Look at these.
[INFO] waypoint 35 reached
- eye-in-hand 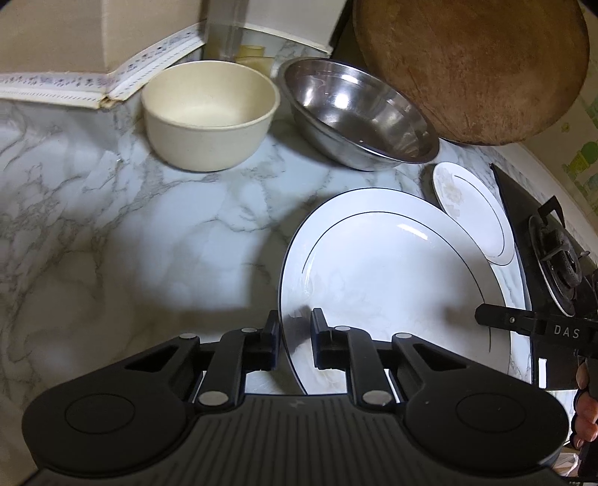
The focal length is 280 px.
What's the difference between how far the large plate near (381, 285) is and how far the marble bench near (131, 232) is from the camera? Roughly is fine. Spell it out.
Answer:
Twenty-eight millimetres
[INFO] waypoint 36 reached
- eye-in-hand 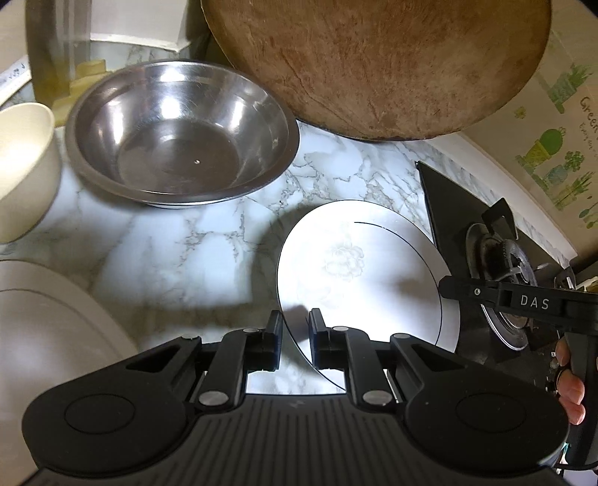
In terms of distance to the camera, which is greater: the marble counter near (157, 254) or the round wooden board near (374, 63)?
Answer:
The round wooden board
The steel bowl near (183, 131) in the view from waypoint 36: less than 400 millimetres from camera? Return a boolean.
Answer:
True
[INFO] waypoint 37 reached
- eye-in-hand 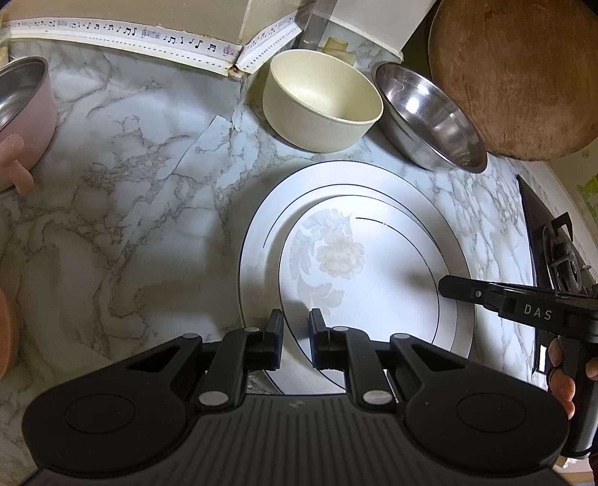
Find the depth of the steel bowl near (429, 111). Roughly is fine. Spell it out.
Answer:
Three hundred forty-one millimetres
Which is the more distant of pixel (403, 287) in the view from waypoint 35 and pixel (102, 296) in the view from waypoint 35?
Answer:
Pixel (403, 287) in the view from waypoint 35
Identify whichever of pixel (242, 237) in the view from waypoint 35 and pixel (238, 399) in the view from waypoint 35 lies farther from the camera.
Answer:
Pixel (242, 237) in the view from waypoint 35
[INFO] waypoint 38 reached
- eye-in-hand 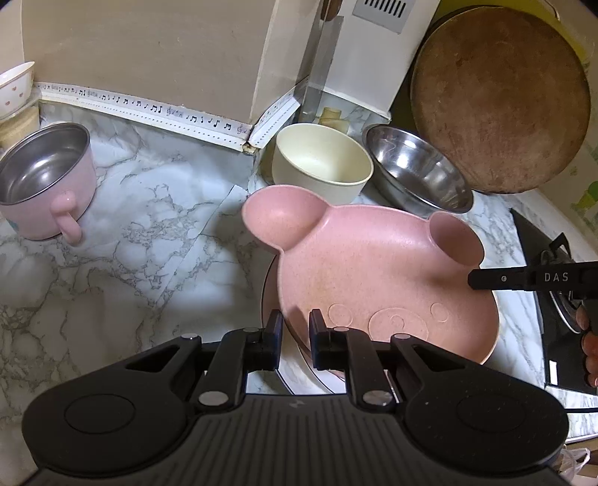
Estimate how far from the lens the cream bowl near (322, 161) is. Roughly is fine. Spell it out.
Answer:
Three hundred forty-four millimetres
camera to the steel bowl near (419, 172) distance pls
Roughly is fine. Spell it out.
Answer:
Four hundred sixteen millimetres
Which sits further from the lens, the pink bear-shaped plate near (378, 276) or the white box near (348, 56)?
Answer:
The white box
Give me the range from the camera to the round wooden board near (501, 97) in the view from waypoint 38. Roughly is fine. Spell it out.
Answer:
Three hundred twelve millimetres
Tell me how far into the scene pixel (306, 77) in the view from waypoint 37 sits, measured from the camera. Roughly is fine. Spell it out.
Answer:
Two hundred fifty-two millimetres
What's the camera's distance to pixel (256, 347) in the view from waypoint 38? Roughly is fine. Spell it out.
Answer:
Ninety-six millimetres
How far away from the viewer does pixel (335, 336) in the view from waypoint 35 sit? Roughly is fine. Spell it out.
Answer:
One hundred six millimetres
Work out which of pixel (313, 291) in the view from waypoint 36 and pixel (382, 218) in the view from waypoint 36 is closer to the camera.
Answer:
Pixel (313, 291) in the view from waypoint 36
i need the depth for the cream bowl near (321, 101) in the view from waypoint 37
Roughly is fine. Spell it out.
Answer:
Two hundred seventy-four millimetres
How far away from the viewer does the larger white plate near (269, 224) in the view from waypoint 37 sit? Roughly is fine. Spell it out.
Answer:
One hundred seventy-six millimetres
